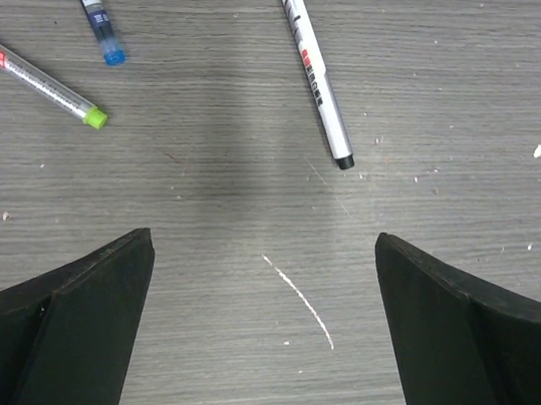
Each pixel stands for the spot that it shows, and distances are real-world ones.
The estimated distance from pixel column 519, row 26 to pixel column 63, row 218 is 27.8 centimetres.
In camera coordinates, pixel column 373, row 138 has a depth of 22.5 centimetres.
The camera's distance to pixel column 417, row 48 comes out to 21.7 centimetres.
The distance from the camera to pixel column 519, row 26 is 22.2 centimetres.
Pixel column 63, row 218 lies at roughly 21.2 centimetres from the camera.
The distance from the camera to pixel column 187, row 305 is 23.2 centimetres.
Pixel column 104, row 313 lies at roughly 10.6 centimetres from the camera.
